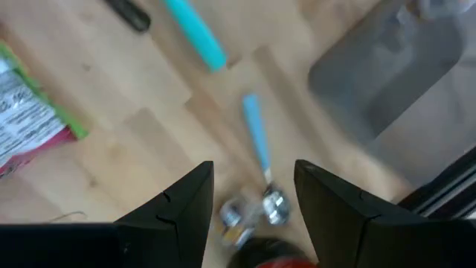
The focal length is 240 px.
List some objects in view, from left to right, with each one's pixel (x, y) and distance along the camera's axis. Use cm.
snack bag: [30, 124], 18.9 cm
black handle: [133, 15], 21.1 cm
turquoise marker: [193, 27], 21.5 cm
clear plastic object: [236, 222], 25.3 cm
blue handled spoon: [277, 208], 28.2 cm

